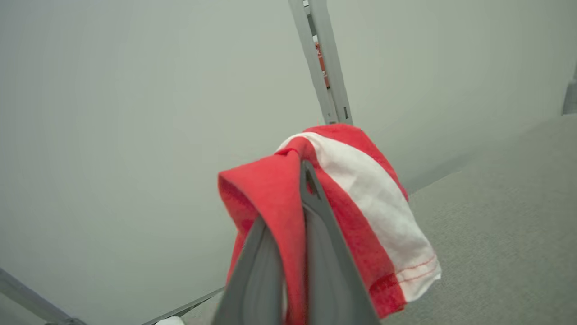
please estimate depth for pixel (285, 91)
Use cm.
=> About 54.1cm from the camera.
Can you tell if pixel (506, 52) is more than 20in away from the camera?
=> yes
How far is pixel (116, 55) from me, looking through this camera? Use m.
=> Looks like 0.432m.
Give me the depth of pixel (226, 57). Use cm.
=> I'd estimate 48.2cm.
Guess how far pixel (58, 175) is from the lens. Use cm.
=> About 48.9cm from the camera.
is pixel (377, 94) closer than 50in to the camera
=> yes
